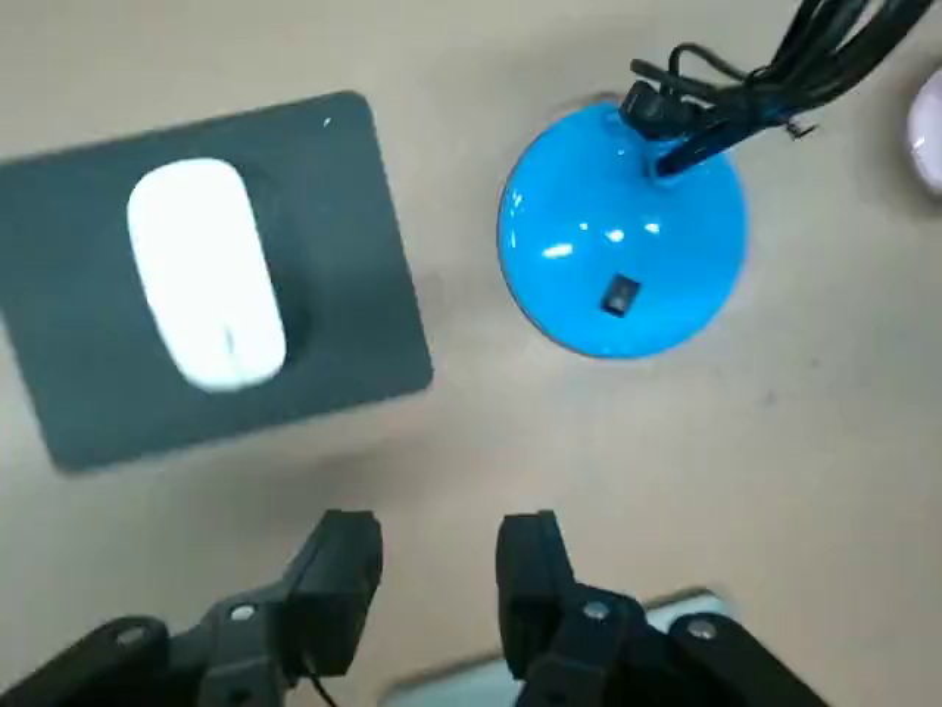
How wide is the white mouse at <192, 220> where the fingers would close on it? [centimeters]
5.8 centimeters

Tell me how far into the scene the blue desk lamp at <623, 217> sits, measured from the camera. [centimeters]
30.9 centimeters

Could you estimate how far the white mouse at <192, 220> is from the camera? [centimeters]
27.0 centimeters

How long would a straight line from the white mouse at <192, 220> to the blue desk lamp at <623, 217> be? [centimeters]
21.9 centimeters

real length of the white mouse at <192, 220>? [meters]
0.114 meters

